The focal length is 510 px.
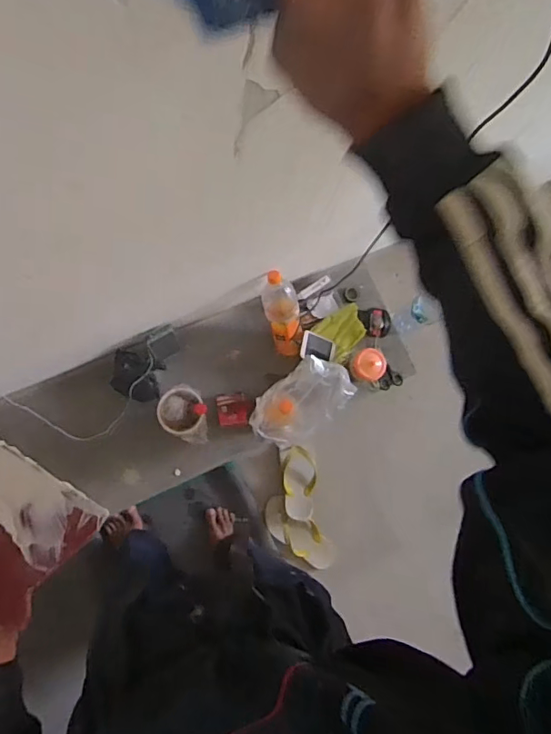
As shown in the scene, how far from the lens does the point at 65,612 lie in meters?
1.173

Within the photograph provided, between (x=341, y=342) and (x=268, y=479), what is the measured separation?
0.413 metres

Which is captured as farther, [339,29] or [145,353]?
[145,353]

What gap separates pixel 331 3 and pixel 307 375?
0.858 m

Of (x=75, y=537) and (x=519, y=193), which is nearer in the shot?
(x=519, y=193)

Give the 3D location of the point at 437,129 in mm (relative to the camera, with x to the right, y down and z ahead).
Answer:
(87, -128, 272)

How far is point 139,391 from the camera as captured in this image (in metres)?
1.205

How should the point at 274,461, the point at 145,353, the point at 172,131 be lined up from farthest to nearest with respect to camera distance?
the point at 274,461, the point at 145,353, the point at 172,131

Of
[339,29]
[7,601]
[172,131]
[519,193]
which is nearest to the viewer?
[339,29]

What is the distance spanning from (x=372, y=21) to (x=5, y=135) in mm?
887

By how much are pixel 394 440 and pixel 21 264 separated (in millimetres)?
950

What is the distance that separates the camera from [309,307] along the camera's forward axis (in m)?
1.338

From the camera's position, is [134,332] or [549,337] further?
[134,332]

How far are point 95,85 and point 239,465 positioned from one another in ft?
3.003

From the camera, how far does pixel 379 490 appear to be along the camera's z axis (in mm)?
1305

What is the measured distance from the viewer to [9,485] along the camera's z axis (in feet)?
1.452

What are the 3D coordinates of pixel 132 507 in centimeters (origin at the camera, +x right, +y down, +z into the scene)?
(-36.4, 35.7, 128.8)

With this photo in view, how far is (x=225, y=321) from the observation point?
4.257ft

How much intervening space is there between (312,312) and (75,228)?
1.994 feet

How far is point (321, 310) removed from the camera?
4.429 ft

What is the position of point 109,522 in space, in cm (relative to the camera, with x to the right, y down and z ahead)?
(-41.7, 39.2, 127.6)

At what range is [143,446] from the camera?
124.0cm

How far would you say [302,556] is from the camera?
1330mm
